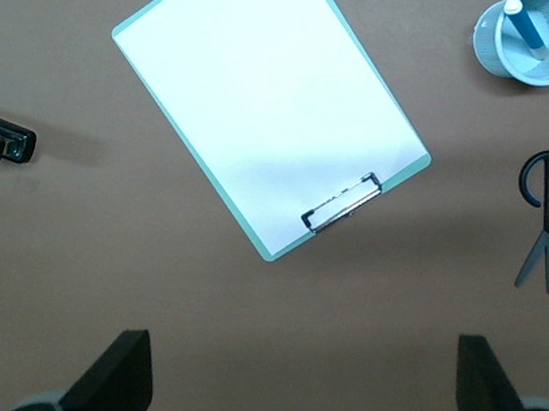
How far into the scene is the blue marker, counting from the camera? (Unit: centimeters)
43.8 centimeters.
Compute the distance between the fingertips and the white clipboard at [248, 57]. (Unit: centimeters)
44.2 centimeters.
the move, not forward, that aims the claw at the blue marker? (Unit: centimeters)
15.9 centimeters right, then 14.9 centimeters up.
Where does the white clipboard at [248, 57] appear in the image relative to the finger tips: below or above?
Above.
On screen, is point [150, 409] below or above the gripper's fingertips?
Below.
